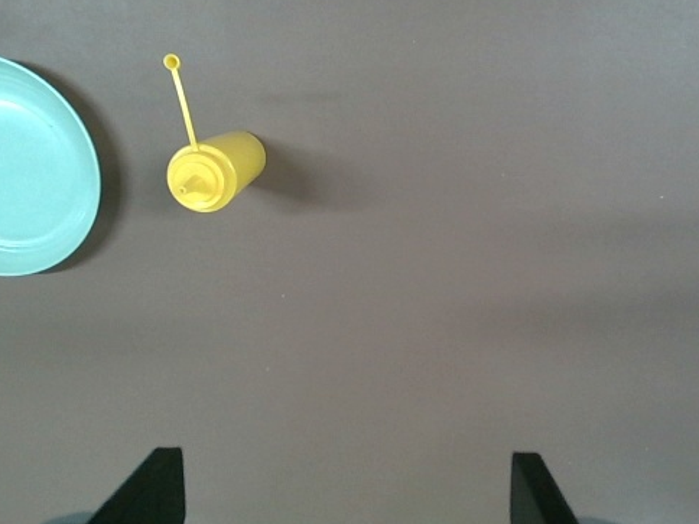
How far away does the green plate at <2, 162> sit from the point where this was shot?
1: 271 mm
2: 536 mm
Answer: 2
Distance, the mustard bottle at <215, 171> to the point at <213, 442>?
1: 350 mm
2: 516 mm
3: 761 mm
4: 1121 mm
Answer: 1
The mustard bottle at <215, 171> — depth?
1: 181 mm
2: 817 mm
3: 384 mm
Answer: 3
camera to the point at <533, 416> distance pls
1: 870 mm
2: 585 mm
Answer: 2
